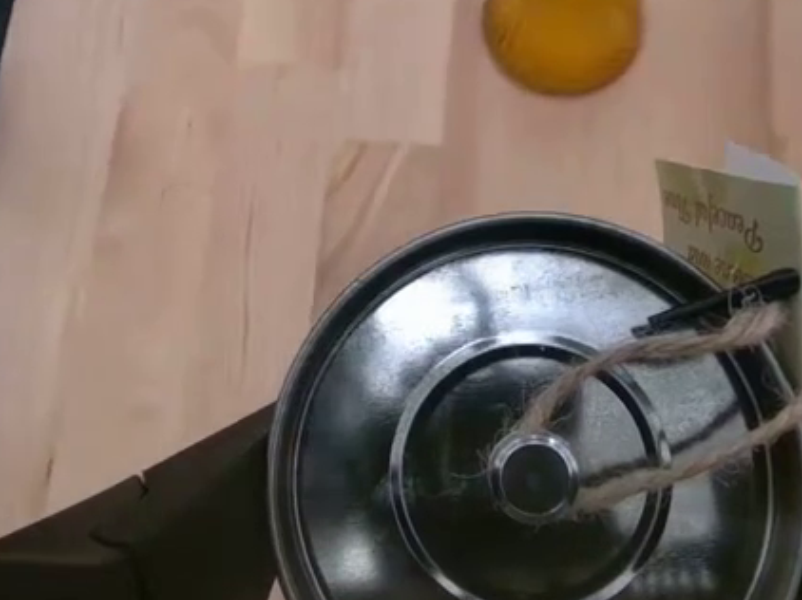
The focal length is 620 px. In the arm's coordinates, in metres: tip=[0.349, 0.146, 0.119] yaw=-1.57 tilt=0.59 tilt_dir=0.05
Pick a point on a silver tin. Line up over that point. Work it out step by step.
Silver tin: pixel (533, 468)
Going straight down, the gripper lands at: (520, 421)
Error right in the image ≈ 0.000 m
Error up in the image ≈ -0.008 m
Image right, in the arm's axes = (cos(yaw), sin(yaw)) = (cos(-1.57), sin(-1.57)) = (0.001, -1.000)
Image up, in the arm's axes = (-sin(yaw), cos(yaw)) = (1.000, 0.001)
Move = error right × image right + error up × image up = 0.000 × (0.001, -1.000) + (-0.008) × (1.000, 0.001) = (-0.008, 0.000) m
New position = tip + move = (0.349, 0.146) + (-0.008, 0.000) = (0.341, 0.146) m
Distance to move = √((-0.008)² + 0.000²) = 0.008 m
Lined up before moving (within 0.02 m)? 0.008 < 0.02, so yes
